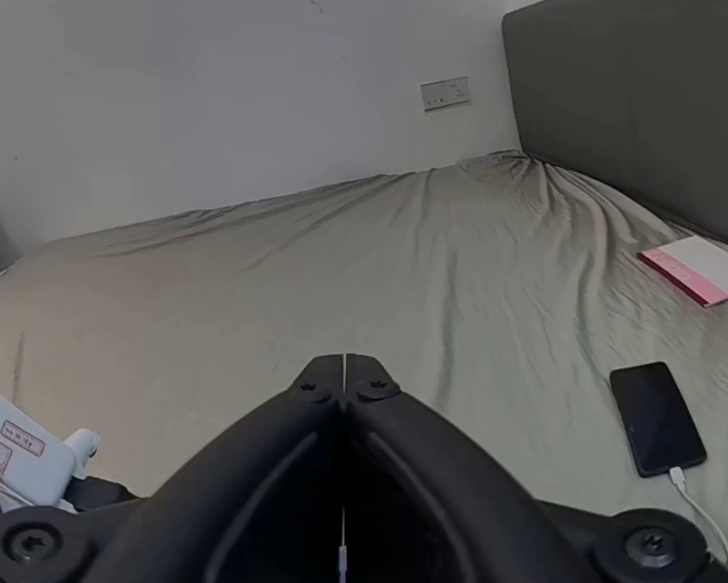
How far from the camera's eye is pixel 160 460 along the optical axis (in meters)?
0.54

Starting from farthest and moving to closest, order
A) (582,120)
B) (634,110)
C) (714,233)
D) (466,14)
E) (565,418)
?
(466,14), (582,120), (634,110), (714,233), (565,418)

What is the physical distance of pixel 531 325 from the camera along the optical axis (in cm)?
65.8

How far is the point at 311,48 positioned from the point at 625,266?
1210 mm

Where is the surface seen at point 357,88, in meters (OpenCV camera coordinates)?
(-0.019, -0.694, 1.442)

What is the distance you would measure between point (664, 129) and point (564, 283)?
38.1 centimetres

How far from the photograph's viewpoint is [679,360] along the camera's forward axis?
497 millimetres

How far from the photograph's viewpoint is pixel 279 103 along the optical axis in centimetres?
144.9

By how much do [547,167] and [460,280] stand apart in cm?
69.8

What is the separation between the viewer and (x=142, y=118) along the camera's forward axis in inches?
56.53

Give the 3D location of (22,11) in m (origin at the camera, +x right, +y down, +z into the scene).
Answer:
(-1.376, -1.007, 1.188)

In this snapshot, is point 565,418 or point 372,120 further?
point 372,120

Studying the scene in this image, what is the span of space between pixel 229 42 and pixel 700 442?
5.320 feet

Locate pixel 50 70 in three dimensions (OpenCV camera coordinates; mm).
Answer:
(-1232, -780, 1314)

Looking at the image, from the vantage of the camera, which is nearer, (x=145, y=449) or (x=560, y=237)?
(x=145, y=449)

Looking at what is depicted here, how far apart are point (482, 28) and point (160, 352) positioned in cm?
143.1

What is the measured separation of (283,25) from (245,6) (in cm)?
15.3

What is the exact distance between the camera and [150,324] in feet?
2.87

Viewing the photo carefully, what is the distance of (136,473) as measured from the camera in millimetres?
514

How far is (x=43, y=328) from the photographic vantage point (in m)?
0.91

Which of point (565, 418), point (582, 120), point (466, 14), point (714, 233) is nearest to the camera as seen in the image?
point (565, 418)

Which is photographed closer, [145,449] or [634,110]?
[145,449]

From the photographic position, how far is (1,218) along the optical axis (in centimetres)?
157.6
